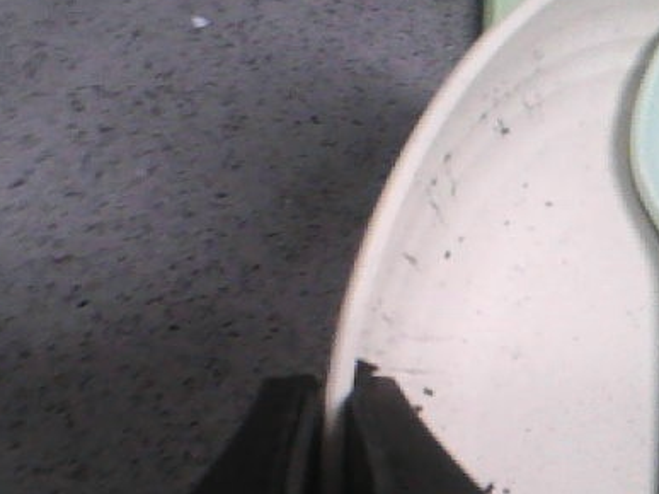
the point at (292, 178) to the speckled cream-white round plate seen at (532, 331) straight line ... 0.122 m
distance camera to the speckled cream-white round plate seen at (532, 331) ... 0.162 m
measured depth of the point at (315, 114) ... 0.278 m
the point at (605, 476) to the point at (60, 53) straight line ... 0.176 m
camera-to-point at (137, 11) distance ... 0.251 m
